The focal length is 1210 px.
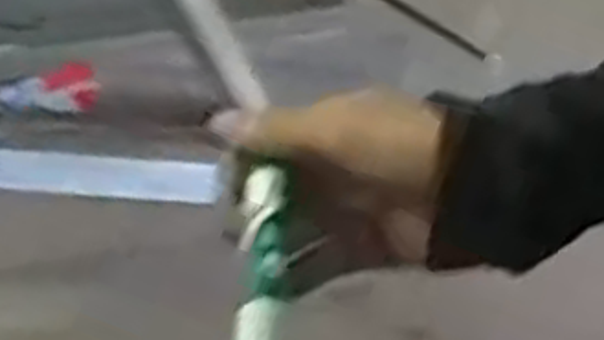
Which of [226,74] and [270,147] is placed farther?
[226,74]

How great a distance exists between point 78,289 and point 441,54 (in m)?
0.551

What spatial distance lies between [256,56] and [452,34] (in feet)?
0.857

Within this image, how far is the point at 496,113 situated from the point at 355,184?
0.222 ft

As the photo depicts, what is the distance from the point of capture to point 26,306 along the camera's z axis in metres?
1.575

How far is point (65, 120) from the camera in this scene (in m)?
1.592

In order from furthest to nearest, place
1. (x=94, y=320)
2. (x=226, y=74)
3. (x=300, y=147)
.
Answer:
(x=94, y=320), (x=226, y=74), (x=300, y=147)

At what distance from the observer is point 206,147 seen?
1.609m

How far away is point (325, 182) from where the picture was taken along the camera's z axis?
51.4 centimetres

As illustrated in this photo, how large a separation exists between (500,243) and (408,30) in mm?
1107

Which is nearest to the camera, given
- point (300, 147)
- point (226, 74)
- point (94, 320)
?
point (300, 147)

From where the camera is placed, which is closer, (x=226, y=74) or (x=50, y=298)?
(x=226, y=74)

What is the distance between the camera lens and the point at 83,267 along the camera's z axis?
5.312 feet

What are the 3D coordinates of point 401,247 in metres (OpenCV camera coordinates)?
(0.043, 0.033, 0.526)

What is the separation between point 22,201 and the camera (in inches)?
64.83

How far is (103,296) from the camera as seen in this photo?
158.3 cm

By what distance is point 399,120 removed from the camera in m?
0.489

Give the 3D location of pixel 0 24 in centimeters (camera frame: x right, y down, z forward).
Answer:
(-40.4, -19.7, 168.8)

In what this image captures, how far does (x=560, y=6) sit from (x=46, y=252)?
750mm

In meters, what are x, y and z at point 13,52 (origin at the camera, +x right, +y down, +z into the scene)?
(-0.379, -0.157, 1.654)

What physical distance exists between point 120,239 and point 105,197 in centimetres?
5.9

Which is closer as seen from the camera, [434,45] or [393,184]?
[393,184]

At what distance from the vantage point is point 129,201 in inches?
64.05
